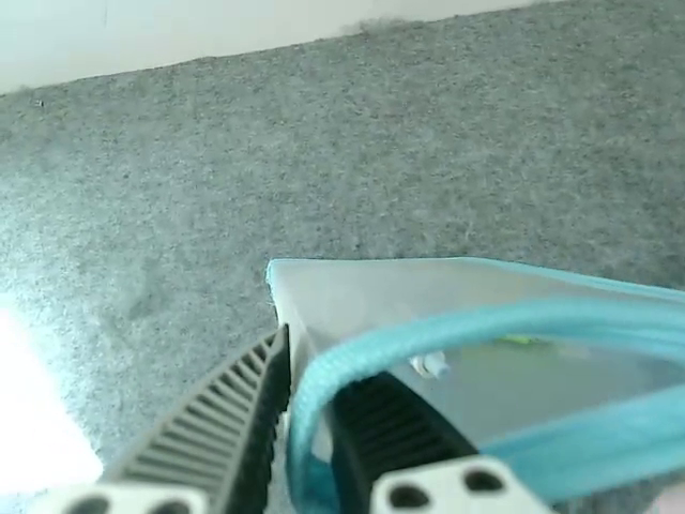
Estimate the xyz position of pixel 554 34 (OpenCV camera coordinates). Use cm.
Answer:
(15.6, -16.5, 35.5)

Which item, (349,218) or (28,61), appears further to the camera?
(28,61)

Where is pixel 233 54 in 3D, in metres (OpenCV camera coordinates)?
(-0.090, -0.173, 0.406)

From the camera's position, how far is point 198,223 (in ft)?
1.099

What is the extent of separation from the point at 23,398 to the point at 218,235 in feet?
0.510

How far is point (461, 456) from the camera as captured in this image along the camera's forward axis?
0.271ft

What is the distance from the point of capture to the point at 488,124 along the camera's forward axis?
12.91 inches

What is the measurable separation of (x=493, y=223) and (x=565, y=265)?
4.7 centimetres

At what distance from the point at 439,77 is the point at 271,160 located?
0.137m

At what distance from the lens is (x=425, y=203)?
0.308 metres

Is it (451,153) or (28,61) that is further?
(28,61)

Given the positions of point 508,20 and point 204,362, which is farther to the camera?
point 508,20

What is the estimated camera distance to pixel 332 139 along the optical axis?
346 millimetres

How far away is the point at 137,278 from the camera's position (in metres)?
0.323

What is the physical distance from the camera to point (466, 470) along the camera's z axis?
7.6cm

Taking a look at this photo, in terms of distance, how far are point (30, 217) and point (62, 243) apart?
4.1 cm

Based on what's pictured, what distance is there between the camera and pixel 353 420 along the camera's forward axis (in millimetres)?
95

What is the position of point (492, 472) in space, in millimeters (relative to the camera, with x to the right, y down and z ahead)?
(24, 34, 76)

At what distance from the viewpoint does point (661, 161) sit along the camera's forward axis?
0.980 ft

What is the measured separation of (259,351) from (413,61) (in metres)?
0.308

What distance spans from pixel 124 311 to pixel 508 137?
0.277 m
